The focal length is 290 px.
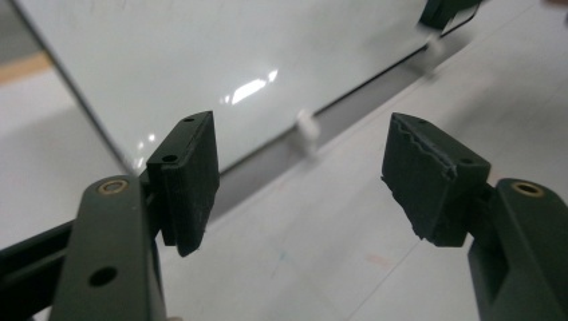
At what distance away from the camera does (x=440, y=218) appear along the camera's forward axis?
8.1 centimetres

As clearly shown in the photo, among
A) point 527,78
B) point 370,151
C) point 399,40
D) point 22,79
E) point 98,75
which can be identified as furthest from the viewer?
point 22,79

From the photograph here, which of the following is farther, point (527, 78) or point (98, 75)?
point (527, 78)

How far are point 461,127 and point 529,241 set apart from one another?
0.732 feet

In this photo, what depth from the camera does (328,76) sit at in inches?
8.91

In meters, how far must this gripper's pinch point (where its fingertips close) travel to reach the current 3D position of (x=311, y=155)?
0.125

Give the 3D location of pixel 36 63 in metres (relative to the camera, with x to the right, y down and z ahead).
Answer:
(-0.288, -0.114, 0.336)

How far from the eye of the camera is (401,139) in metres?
0.097

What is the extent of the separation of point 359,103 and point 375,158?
0.068 metres

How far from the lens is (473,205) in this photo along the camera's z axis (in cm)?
7.7

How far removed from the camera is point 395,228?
0.623 ft

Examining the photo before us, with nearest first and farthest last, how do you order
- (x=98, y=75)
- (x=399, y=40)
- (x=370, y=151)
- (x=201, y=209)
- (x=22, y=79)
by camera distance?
(x=201, y=209)
(x=98, y=75)
(x=370, y=151)
(x=399, y=40)
(x=22, y=79)

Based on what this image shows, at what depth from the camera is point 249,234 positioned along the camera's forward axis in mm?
190

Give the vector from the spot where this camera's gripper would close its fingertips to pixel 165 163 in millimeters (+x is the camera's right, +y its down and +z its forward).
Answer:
(-36, 5, -32)

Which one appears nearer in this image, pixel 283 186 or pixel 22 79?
pixel 283 186

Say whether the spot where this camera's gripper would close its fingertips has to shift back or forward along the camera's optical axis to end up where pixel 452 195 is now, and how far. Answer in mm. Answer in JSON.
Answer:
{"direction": "back", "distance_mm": 31}

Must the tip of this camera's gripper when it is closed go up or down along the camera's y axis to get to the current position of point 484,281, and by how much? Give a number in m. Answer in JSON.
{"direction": "down", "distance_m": 0.033}

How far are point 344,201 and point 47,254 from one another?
0.556 feet

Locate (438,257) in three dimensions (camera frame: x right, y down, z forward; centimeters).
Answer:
(9.4, 5.9, 17.6)

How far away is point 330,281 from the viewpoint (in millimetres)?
169

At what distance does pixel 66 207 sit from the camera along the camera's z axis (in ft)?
0.681

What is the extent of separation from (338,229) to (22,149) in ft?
0.889

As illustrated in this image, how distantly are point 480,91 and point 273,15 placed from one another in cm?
21.3

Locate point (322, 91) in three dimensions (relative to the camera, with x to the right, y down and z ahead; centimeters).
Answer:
(2.9, -5.3, 22.2)

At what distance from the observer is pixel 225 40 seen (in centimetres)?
19.7

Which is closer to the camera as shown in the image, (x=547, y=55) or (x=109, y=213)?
(x=109, y=213)

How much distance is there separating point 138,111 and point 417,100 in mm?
237
